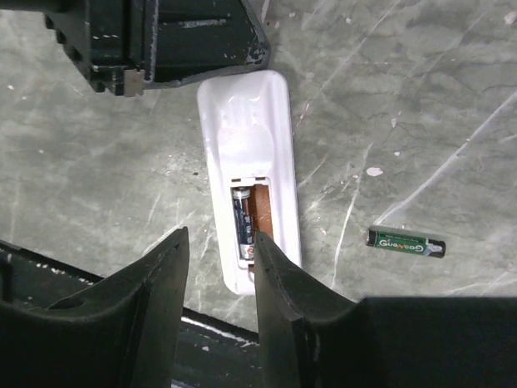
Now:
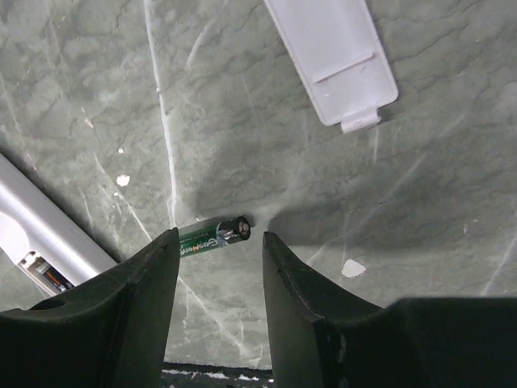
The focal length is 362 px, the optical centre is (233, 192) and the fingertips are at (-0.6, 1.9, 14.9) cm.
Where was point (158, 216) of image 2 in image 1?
[373, 209]
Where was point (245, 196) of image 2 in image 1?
[454, 230]
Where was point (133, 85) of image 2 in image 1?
[454, 126]
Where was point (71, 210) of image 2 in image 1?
[296, 163]
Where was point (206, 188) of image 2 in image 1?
[433, 211]
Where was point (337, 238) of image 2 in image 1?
[485, 284]
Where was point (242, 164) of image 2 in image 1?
[473, 211]
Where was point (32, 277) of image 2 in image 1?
[221, 195]
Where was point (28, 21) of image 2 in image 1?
[426, 41]
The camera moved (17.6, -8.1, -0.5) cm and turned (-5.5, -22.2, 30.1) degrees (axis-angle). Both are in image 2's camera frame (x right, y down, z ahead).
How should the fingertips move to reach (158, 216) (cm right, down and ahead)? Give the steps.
Same point in image 1: (373, 209)
Lens distortion: small
Corrected for the turn = (373, 209) rotated by (5.5, 22.2, -30.1) degrees = (545, 38)
Shift in x = 545 - 158 = 387 px
Pixels from centre = 545 - 233 = 312 px
Depth = (focal length * move right - pixels from centre * move ahead) / shift = (362 * 17.6 - 312 * (-0.5)) / 387 = (6371.2 - (-156)) / 387 = 6527.2 / 387 = 16.9 cm
Right of the camera = (x - centre x) * depth / focal length = (158 - 233) * 16.9 / 362 = -3.5 cm
Down from the camera = (y - centre y) * depth / focal length = (216 - 192) * 16.9 / 362 = 1.1 cm
Offset = (right, down, depth) - fingertips = (-3.5, 1.1, 16.9) - (-0.6, 1.9, 14.9) = (-2.9, -0.8, 2.0) cm
Would the fingertips close on that exact spot? no
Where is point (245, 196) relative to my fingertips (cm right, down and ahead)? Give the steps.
Same point in image 1: (454, 230)
Lens distortion: small
Corrected for the turn = (454, 230) rotated by (5.5, 22.2, -30.1) degrees = (693, -10)
Shift in x = 693 - 245 = 448 px
Pixels from centre = 693 - 233 = 460 px
Depth = (focal length * move right - pixels from centre * move ahead) / shift = (362 * 17.6 - 460 * (-0.5)) / 448 = (6371.2 - (-230)) / 448 = 6601.2 / 448 = 14.7 cm
Right of the camera = (x - centre x) * depth / focal length = (245 - 233) * 14.7 / 362 = 0.5 cm
Down from the camera = (y - centre y) * depth / focal length = (196 - 192) * 14.7 / 362 = 0.2 cm
Offset = (right, down, depth) - fingertips = (0.5, 0.2, 14.7) - (-0.6, 1.9, 14.9) = (1.1, -1.7, -0.2) cm
Would the fingertips close on that exact spot? maybe
